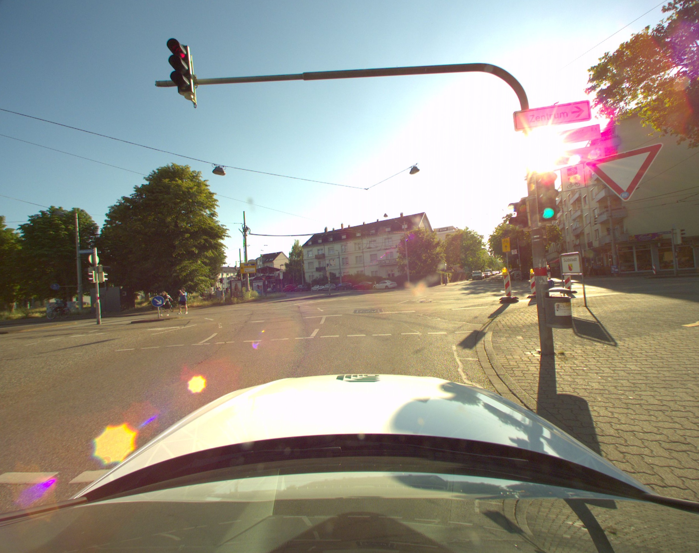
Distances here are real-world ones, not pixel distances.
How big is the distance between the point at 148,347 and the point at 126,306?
2817 cm

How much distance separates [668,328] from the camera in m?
5.31

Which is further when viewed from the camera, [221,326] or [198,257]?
[198,257]

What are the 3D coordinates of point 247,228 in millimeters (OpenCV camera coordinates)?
(-12664, -5380, 30998)

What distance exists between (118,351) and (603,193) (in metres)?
11.2

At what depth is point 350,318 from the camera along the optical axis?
9765mm

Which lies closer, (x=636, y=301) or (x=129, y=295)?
(x=636, y=301)

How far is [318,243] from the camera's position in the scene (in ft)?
254

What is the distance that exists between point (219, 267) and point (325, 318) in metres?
31.0

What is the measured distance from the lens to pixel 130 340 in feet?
28.2

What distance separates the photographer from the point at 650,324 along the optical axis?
5.67m

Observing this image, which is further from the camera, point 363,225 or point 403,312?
point 363,225

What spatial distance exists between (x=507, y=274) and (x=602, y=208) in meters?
18.7

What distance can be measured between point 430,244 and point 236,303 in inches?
1280

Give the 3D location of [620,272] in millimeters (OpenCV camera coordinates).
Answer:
(30477, -318, 29911)

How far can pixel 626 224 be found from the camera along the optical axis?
29570mm

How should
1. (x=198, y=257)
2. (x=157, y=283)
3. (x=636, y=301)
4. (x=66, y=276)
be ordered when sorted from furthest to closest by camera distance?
(x=66, y=276), (x=198, y=257), (x=157, y=283), (x=636, y=301)

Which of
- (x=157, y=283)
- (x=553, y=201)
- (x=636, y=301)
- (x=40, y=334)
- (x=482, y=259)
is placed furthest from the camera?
(x=482, y=259)

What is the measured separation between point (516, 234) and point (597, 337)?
41.5 meters

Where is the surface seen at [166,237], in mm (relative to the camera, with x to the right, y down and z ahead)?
(-20050, -3928, 27856)

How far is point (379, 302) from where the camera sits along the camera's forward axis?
15262 millimetres

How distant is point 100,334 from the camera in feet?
35.8

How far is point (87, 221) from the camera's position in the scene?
34.8m
